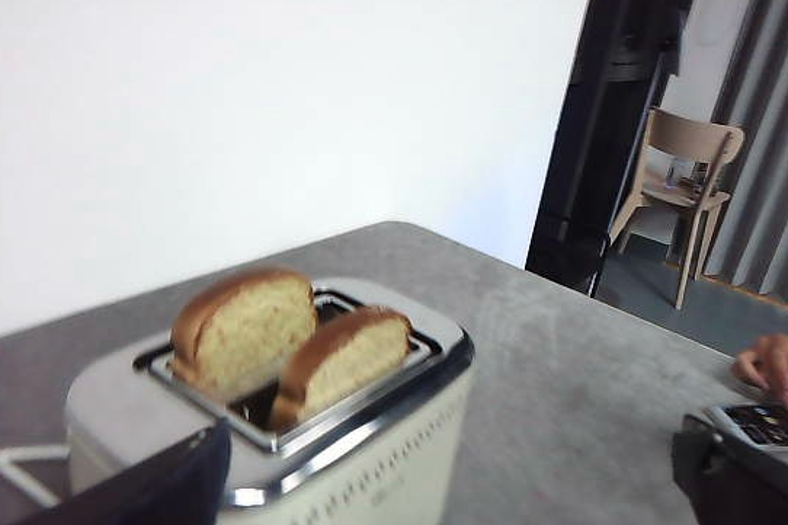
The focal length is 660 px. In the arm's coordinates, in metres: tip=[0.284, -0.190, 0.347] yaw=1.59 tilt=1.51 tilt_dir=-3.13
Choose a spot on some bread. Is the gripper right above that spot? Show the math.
Bread: pixel (246, 330)
Where the gripper would land: below the picture
Gap right in the picture ≈ -0.117 m
Gap up in the picture ≈ 0.268 m
Picture right, in the arm's axes = (cos(yaw), sin(yaw)) = (cos(1.59), sin(1.59)) = (-0.019, 1.000)
Picture up, in the arm's axes = (-sin(yaw), cos(yaw)) = (-1.000, -0.019)
Move = gap right · picture right + gap up · picture up = -0.117 · (-0.019, 1.000) + 0.268 · (-1.000, -0.019) = (-0.266, -0.122) m
Target = tip + move = (0.284, -0.190) + (-0.266, -0.122) = (0.018, -0.312) m
Length of the move = √((-0.266)² + (-0.122)²) = 0.293 m
Lined up (within 0.02 m)? 0.293 ≥ 0.02, so no
